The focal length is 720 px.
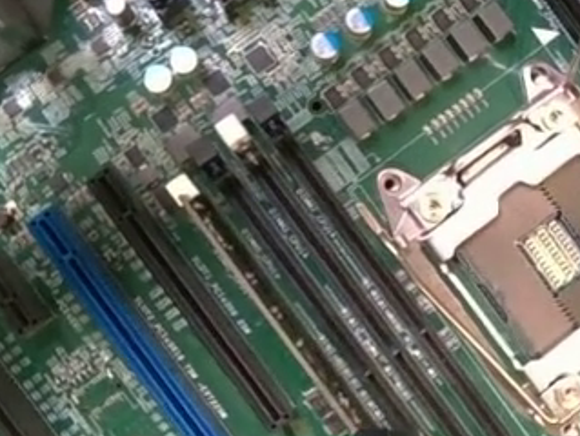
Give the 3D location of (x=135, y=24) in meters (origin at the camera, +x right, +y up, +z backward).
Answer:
(-0.046, 0.058, -0.215)

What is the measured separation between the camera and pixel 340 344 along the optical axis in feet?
0.695

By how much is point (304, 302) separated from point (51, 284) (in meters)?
0.075

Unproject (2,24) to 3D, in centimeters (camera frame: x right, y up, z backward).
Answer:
(-7.7, 5.2, -19.3)

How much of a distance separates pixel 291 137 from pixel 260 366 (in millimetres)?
68

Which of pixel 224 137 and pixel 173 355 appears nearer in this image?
pixel 224 137

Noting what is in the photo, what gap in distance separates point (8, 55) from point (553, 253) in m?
0.173

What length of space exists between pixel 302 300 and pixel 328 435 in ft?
0.137

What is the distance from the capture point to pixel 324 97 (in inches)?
8.45

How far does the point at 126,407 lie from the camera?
0.218m

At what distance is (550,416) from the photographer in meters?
0.213

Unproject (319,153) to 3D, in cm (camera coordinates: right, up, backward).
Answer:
(0.9, 2.0, -21.6)

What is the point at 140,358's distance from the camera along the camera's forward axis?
0.208 meters

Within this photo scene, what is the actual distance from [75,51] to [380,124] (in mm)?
94

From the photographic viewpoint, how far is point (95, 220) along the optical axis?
0.217 m

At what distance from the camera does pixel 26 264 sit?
0.217 meters

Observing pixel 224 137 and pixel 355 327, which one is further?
pixel 355 327

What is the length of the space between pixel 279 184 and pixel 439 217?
0.158 ft

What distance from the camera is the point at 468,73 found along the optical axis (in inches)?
8.45

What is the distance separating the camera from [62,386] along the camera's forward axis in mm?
218
